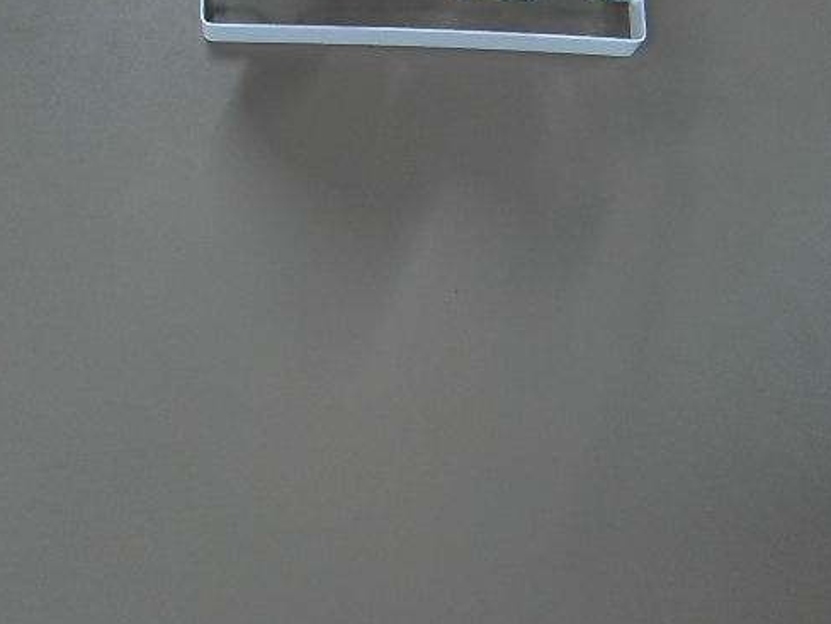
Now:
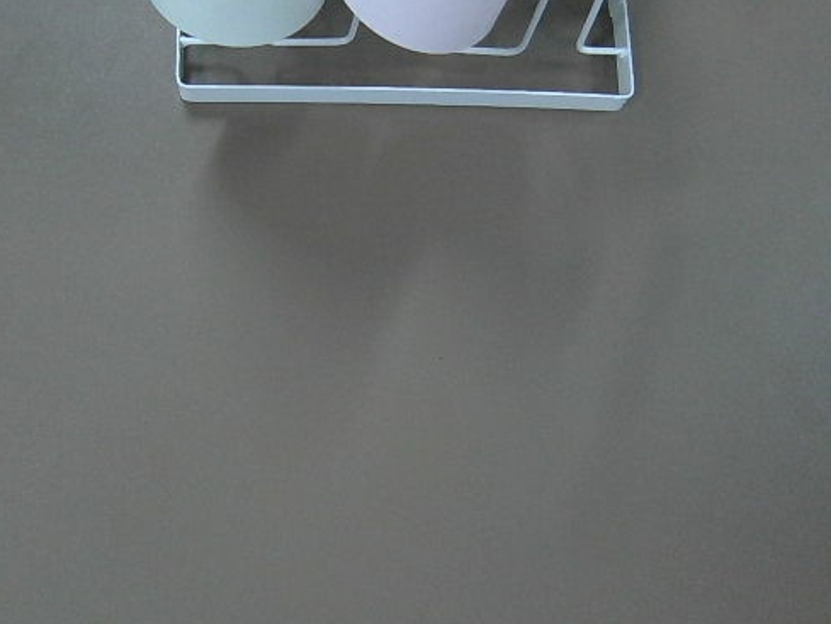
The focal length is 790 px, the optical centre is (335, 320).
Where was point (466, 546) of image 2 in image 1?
[481, 471]
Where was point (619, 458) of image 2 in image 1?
[630, 388]
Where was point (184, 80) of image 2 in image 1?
[208, 19]
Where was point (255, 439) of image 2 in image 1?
[277, 366]
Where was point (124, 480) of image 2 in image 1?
[149, 403]
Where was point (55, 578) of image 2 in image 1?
[82, 496]
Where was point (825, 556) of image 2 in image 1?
[829, 486]
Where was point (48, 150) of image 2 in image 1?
[74, 86]
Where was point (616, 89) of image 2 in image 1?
[628, 33]
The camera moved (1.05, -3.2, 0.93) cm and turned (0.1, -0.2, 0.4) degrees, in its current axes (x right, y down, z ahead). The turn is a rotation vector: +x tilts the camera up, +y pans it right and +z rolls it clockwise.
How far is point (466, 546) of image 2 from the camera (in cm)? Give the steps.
Match in image 1: (481, 471)
Lens distortion: small
Corrected for the turn = (481, 471) rotated by (-0.1, 0.2, -0.4) degrees = (485, 471)
Parallax in y = 471 − 546 = -75 px
Pixels from centre = 471 − 320 = 151 px
Depth = (focal length × move down − pixels from centre × move ahead) ÷ parallax = (790 × (-3.2) − 151 × 0.93) ÷ (-75) = (-2528 − 140.43) ÷ (-75) = -2668.43 ÷ (-75) = 35.6 cm
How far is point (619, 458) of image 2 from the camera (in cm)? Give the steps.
Match in image 1: (630, 388)
Lens distortion: small
Corrected for the turn = (630, 388) rotated by (-0.1, 0.2, -0.4) degrees = (634, 387)
Parallax in y = 387 − 458 = -71 px
Pixels from centre = 387 − 320 = 67 px
Depth = (focal length × move down − pixels from centre × move ahead) ÷ parallax = (790 × (-3.2) − 67 × 0.93) ÷ (-71) = (-2528 − 62.31) ÷ (-71) = -2590.31 ÷ (-71) = 36.5 cm
